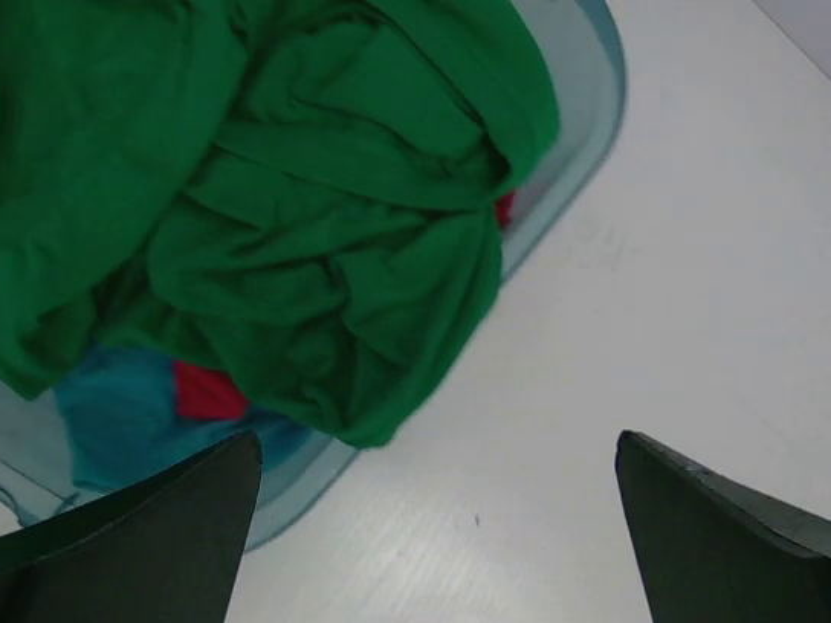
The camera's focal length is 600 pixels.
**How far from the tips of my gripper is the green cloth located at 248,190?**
14.9 centimeters

